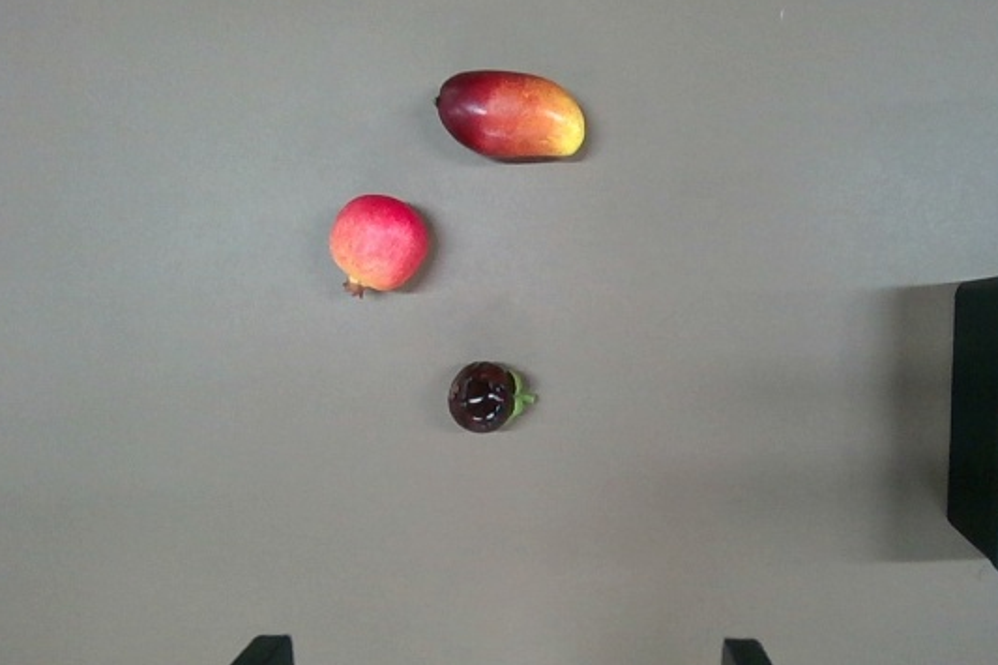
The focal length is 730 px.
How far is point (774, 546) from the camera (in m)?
0.674
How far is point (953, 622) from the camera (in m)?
0.677
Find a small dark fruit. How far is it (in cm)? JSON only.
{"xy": [485, 396], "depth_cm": 61.6}
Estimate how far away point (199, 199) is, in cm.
65.3
